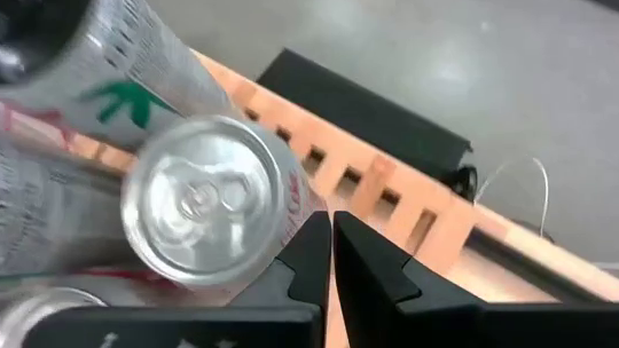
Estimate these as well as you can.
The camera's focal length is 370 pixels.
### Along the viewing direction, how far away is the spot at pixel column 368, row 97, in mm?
778 mm

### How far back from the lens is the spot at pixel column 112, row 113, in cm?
12.6 cm

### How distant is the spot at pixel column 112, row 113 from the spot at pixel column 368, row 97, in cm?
69.2 cm

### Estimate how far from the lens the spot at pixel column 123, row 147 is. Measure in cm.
15.3 cm

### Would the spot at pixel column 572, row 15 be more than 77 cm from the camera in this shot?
yes

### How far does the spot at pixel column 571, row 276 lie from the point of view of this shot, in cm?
35.1 cm

